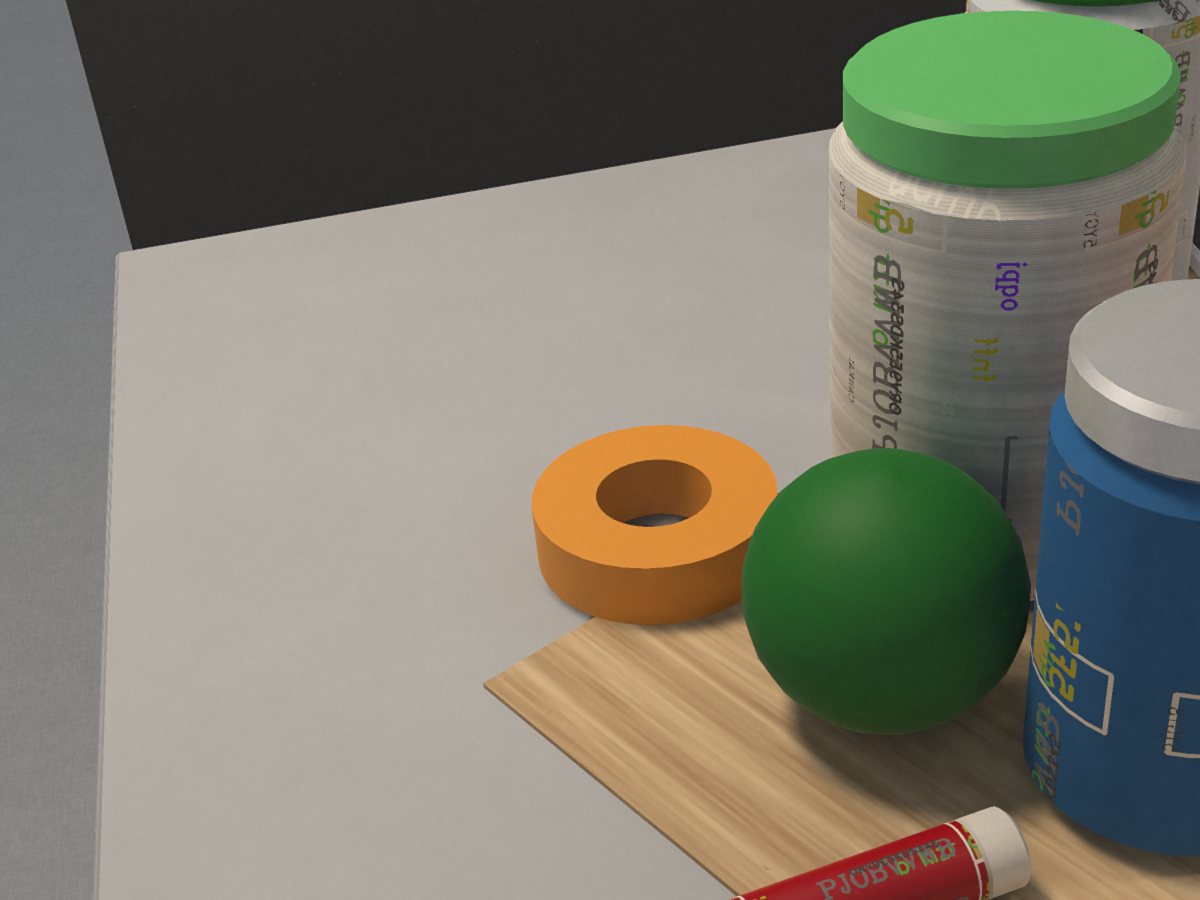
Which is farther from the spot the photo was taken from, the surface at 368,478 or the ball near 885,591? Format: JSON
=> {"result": "surface at 368,478"}
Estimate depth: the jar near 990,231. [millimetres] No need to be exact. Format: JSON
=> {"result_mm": 361}
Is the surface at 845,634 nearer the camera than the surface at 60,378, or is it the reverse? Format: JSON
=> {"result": "surface at 845,634"}
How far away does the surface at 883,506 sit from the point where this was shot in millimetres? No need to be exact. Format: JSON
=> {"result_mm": 356}
